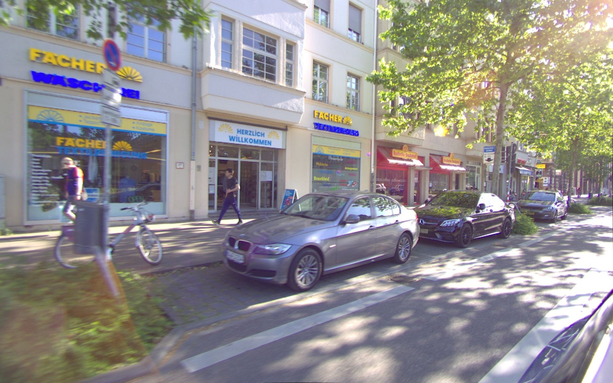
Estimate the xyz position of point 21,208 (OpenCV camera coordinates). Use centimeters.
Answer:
(-718, 50, 809)

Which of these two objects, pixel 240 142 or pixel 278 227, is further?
pixel 240 142

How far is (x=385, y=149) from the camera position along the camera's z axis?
17.8 m

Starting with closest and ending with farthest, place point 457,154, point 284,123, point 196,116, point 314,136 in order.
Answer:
point 196,116, point 284,123, point 314,136, point 457,154

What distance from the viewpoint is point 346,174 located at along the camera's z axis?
16.0 metres

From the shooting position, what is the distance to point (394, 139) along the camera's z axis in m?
17.7

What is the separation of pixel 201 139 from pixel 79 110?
11.6ft

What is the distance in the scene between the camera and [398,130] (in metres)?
15.1

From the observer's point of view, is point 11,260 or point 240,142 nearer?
point 11,260

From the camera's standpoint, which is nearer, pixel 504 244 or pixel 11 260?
pixel 11 260

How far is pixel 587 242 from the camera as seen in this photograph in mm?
9070

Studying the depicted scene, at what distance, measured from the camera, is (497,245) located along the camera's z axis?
8.68 m

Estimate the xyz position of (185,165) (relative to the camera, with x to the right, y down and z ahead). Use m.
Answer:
(-3.98, -0.72, 10.77)

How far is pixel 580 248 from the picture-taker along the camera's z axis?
8068mm

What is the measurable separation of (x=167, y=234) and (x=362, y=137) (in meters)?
11.4

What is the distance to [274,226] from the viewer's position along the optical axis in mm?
4951

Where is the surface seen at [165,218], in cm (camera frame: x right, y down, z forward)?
(-446, 98, 1033)

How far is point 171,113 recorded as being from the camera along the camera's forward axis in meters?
10.4

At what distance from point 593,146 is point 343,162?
16049 millimetres

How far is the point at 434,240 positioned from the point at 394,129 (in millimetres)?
7613

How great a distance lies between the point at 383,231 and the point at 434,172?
68.9 ft

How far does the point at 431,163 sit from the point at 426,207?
1366 cm

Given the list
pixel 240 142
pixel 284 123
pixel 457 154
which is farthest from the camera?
pixel 457 154
